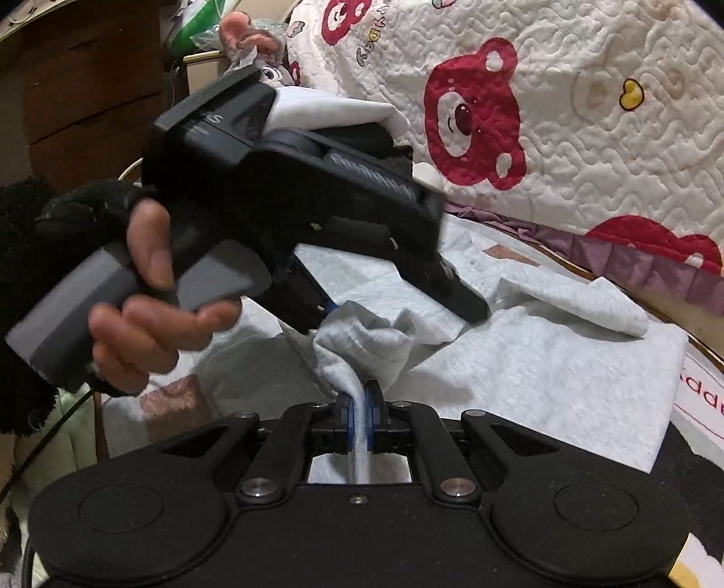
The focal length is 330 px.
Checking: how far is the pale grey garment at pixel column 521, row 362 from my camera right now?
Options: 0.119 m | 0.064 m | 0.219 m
0.219 m

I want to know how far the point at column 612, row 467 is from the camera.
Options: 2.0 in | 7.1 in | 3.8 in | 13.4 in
2.0 in

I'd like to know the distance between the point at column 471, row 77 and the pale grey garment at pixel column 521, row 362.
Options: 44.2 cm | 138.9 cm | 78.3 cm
44.2 cm

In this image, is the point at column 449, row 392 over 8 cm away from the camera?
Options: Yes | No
Yes

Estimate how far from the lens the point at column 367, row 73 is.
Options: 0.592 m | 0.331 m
0.592 m

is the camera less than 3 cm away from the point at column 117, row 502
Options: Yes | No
No

